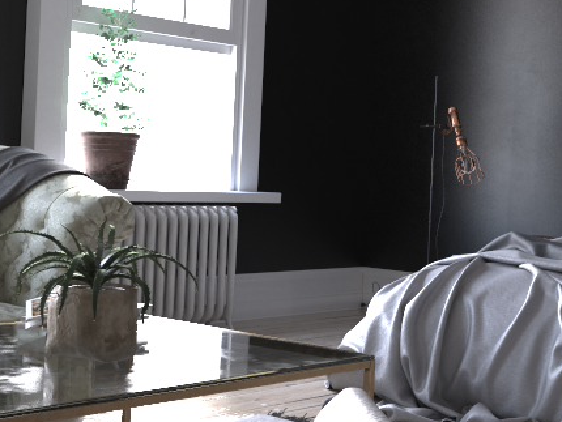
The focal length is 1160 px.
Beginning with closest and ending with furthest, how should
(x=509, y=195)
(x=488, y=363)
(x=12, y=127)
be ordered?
(x=488, y=363), (x=12, y=127), (x=509, y=195)

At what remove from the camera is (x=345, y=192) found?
900 cm

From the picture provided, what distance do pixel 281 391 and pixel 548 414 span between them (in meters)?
1.43

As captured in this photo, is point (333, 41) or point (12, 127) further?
point (333, 41)

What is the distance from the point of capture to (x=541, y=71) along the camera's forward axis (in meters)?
8.11

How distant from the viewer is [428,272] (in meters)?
5.65

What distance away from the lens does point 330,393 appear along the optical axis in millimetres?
5695

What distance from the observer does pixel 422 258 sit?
29.0 feet

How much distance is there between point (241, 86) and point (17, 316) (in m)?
3.38

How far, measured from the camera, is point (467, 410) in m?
5.14

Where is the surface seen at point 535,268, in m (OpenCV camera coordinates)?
(1.15, 0.26, 5.19)

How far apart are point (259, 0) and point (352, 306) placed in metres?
2.56

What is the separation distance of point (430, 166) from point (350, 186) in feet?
2.19

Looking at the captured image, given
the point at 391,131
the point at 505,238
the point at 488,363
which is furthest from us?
the point at 391,131

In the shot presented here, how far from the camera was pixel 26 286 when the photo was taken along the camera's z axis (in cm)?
526

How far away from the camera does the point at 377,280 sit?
909 cm

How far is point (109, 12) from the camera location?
7.07 m

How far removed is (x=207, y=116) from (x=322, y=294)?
5.46ft

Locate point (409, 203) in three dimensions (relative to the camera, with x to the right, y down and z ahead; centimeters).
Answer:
(100, -6, 891)

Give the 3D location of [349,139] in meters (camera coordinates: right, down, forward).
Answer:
(0.54, -0.56, 9.00)

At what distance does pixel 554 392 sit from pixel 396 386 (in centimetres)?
74

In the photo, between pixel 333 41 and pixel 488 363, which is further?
pixel 333 41

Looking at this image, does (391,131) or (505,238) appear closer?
(505,238)
